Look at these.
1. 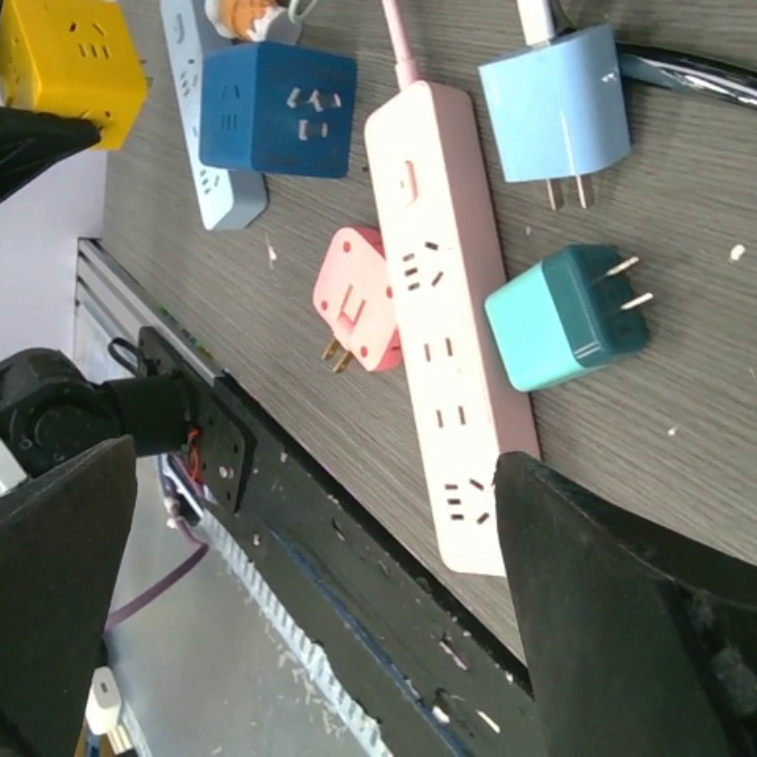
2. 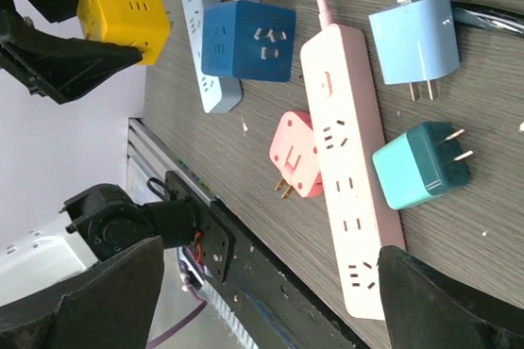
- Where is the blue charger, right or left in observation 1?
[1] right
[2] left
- [1] right
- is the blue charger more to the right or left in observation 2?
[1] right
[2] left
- [1] right
